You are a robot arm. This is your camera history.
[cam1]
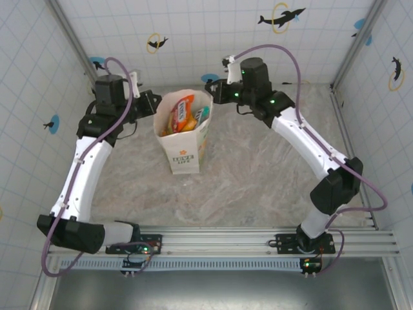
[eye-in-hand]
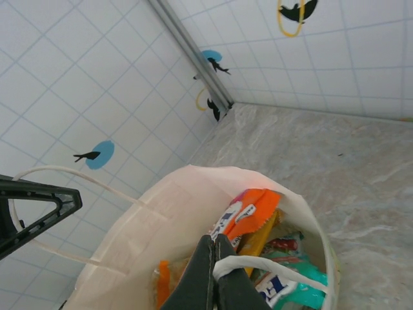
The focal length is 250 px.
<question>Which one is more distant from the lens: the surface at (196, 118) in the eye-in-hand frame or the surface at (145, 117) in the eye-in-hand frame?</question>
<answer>the surface at (196, 118) in the eye-in-hand frame</answer>
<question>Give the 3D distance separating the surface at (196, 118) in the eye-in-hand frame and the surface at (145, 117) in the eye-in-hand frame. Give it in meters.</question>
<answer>0.174 m</answer>
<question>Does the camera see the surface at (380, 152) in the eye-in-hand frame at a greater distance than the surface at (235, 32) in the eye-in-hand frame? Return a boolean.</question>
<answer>false</answer>
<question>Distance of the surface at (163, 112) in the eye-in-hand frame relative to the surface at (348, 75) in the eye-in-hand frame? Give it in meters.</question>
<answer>0.466 m</answer>
